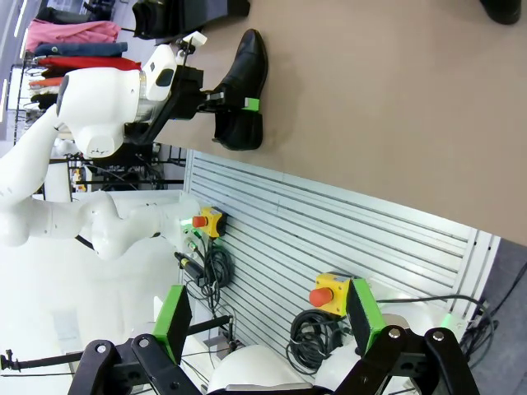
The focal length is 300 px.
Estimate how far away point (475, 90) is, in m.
0.314
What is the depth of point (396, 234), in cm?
55.5
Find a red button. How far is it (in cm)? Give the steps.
Location: (321, 296)
Edge pixels: (309, 300), (332, 294)
Apparent size = √((332 - 309)² + (300 - 294)²) = 24 px
Real size ≈ 4.8 cm
Depth = focal length × real size / apparent size = 300 × 4.8 / 24 = 60.0 cm
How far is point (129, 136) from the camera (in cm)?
47.8
